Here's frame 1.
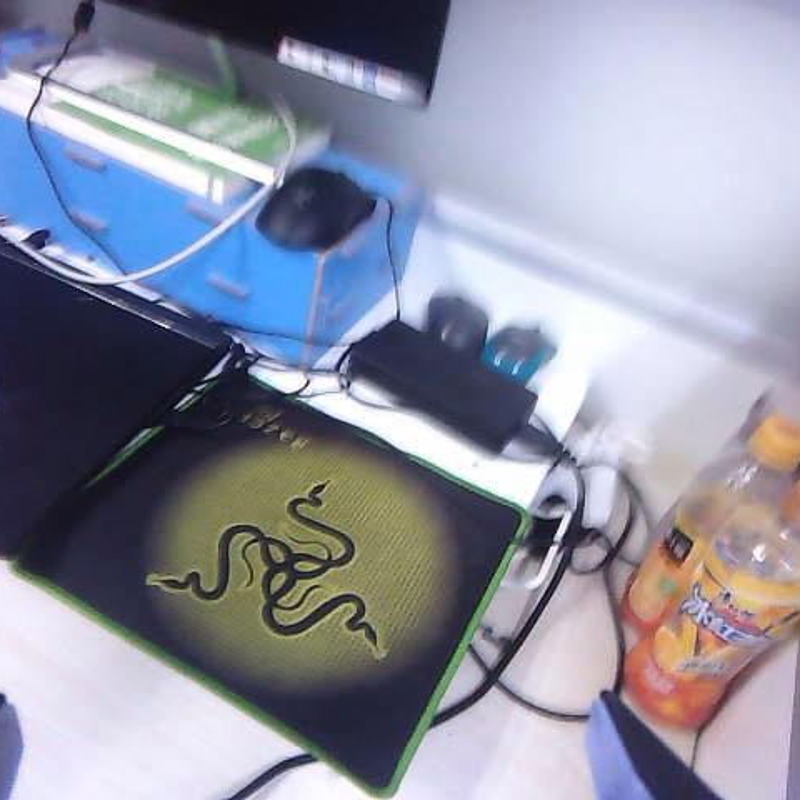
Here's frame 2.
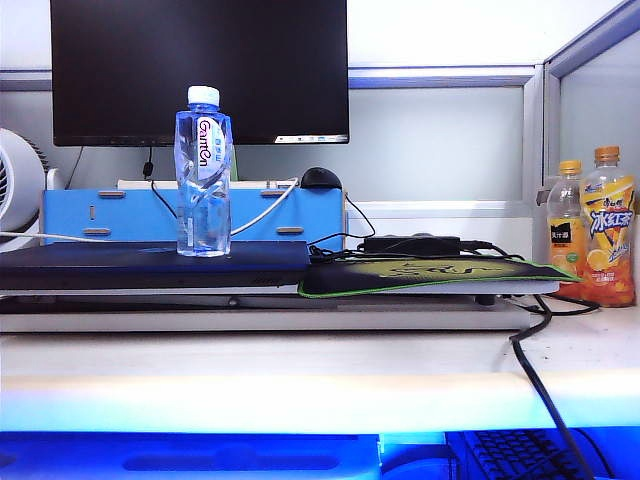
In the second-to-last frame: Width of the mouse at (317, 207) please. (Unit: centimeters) 6.6 centimeters
